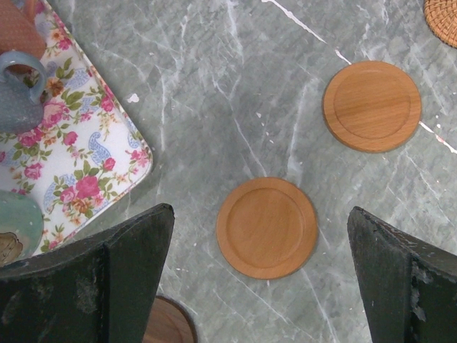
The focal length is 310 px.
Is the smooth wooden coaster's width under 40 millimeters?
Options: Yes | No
No
